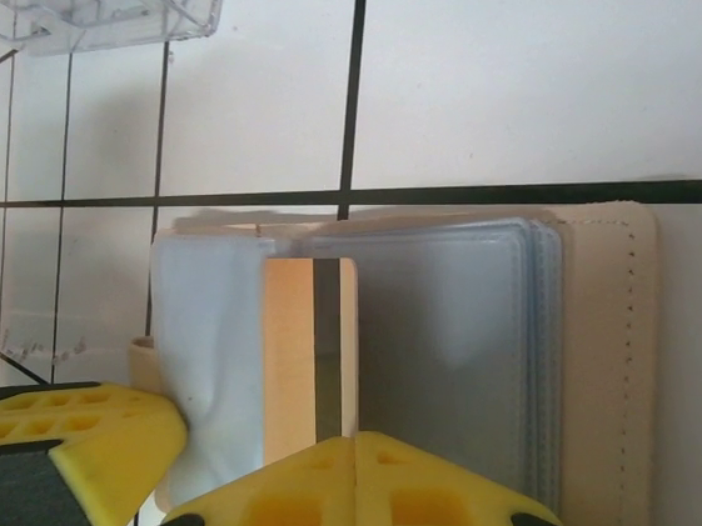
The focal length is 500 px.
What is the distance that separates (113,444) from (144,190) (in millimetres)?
103

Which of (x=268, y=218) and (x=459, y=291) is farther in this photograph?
(x=268, y=218)

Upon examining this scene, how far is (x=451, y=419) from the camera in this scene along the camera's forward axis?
101 millimetres

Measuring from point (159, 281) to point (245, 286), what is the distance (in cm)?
4.2

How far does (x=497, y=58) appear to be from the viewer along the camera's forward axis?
10.6 centimetres

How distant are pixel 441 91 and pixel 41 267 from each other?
25.7cm

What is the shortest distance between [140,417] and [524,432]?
119 millimetres

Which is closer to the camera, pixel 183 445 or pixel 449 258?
pixel 449 258

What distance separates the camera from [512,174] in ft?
0.337

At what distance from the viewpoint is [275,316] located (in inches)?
4.68

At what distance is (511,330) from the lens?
9.4 centimetres

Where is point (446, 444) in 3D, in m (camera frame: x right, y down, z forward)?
(0.020, 0.038, 0.102)

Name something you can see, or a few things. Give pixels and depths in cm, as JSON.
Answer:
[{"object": "card holder", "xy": [596, 350], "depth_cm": 9.0}]

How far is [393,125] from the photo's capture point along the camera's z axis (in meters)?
0.123

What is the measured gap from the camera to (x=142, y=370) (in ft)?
0.583

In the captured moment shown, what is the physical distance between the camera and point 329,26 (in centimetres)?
13.8

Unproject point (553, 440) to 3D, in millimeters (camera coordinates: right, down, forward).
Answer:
(38, 33, 91)

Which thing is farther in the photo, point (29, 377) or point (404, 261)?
point (29, 377)
